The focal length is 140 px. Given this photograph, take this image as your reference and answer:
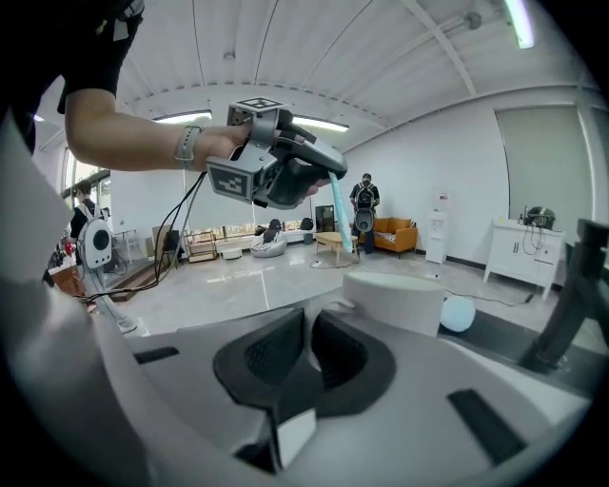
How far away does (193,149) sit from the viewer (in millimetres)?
135

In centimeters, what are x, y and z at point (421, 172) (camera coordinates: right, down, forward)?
(210.9, -127.8, 217.9)

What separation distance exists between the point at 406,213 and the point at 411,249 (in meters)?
0.755

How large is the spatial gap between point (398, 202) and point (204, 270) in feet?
13.729

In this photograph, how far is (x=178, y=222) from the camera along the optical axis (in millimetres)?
2903

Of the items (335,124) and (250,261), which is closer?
(335,124)

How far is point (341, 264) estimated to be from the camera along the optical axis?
2.343 m

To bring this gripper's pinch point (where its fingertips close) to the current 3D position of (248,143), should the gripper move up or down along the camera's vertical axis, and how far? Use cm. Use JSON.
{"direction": "up", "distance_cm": 16.6}

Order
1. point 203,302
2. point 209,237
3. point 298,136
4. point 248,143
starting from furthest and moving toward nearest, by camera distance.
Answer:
point 209,237 > point 203,302 > point 298,136 > point 248,143

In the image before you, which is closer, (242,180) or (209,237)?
(242,180)

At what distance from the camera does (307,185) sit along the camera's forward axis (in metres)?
0.203

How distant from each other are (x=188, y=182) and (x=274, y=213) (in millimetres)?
2485

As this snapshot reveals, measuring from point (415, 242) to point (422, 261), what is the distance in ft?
1.667

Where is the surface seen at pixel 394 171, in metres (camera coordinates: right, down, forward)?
(1.834, -1.482, 2.688)

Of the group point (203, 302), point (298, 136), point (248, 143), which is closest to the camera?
point (248, 143)

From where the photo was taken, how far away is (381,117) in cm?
227.5

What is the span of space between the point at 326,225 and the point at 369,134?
2.585m

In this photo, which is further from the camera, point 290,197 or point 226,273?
point 226,273

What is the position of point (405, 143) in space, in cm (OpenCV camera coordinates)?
(195.8, -197.6, 227.9)

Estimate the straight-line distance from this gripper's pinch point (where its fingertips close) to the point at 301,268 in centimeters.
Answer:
225.6

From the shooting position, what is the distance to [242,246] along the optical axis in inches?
136.64

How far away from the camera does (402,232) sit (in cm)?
228.1

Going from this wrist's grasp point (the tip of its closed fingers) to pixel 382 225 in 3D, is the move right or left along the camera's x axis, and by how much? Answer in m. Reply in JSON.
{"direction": "right", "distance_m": 1.600}

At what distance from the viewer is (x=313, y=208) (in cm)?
438.0

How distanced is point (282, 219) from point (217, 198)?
6.165ft

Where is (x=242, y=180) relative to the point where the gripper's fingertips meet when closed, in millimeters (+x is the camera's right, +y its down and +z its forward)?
(-69, -121, 41)

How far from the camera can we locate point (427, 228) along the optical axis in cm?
227.2
